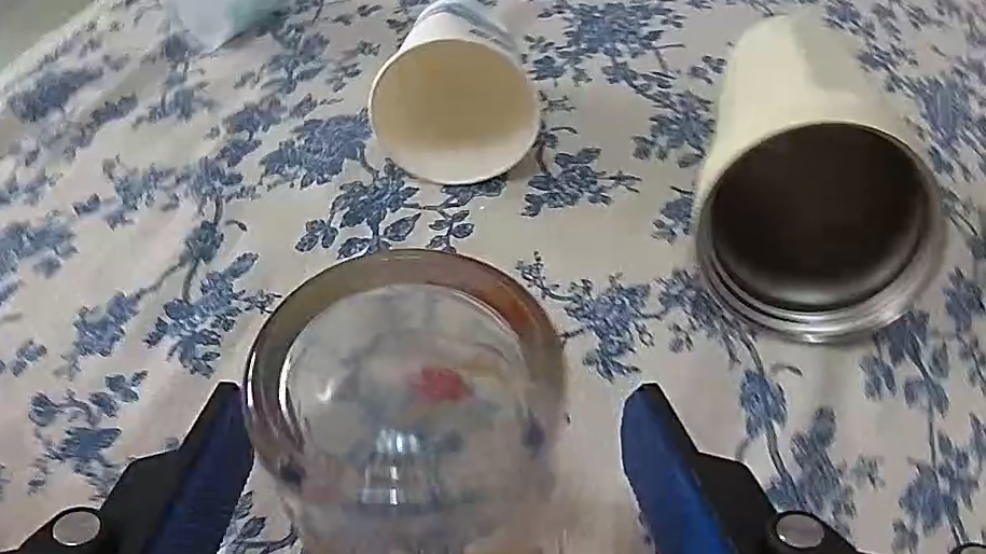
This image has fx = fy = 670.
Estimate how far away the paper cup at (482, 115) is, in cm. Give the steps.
Actual span ≈ 7.1 cm
Endpoints: (395, 52), (529, 149)
Span in the image = sqrt((529 - 395)^2 + (149 - 52)^2) = 165 px
Depth = focal length * actual span / span in the image = 670 * 7.1 / 165 = 28.8 cm
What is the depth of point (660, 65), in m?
0.365
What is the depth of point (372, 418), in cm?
10.0
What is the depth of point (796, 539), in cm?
7.1
